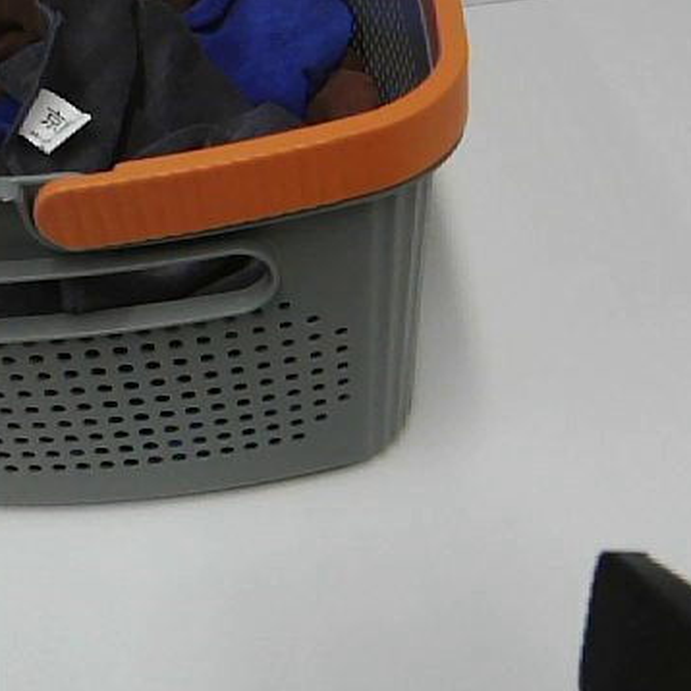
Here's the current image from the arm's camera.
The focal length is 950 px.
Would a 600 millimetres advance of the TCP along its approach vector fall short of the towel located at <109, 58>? no
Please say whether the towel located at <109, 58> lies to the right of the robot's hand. no
